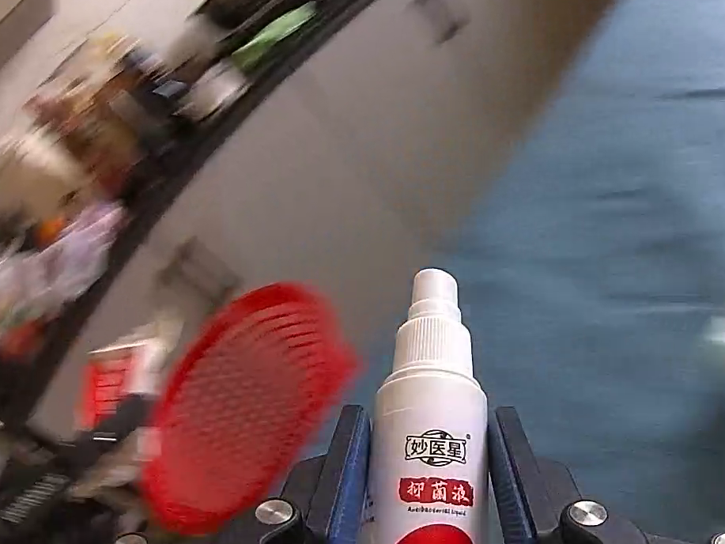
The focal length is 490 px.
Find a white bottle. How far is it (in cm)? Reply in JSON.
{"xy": [421, 542], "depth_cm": 9.1}
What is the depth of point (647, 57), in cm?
30.8
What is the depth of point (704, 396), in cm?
16.2
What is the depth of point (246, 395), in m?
0.414
